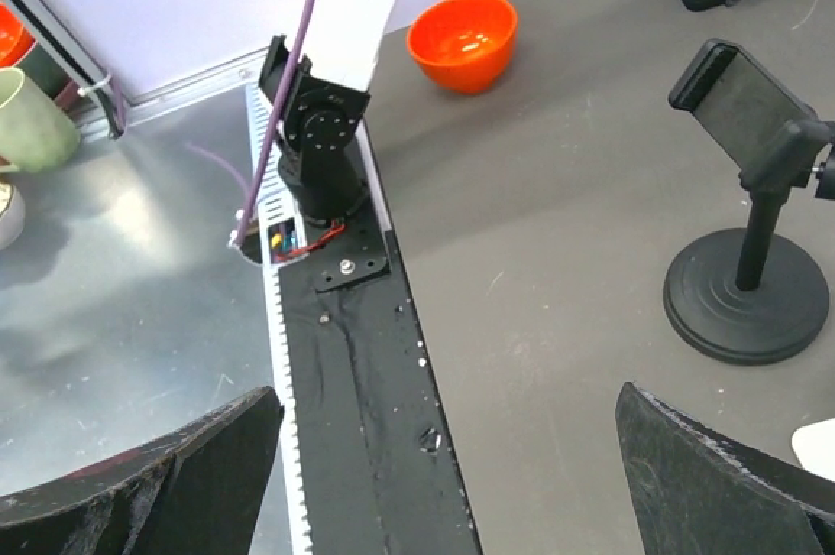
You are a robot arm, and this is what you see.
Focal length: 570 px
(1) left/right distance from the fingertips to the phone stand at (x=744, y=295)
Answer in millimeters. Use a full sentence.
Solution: For the fingers to line up with the phone stand at (x=744, y=295), the hand should shift 206 millimeters right.
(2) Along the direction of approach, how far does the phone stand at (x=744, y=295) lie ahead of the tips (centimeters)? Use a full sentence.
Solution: Depth-wise, along the approach, the phone stand at (x=744, y=295) lies in front of the fingers by 19.4 centimeters.
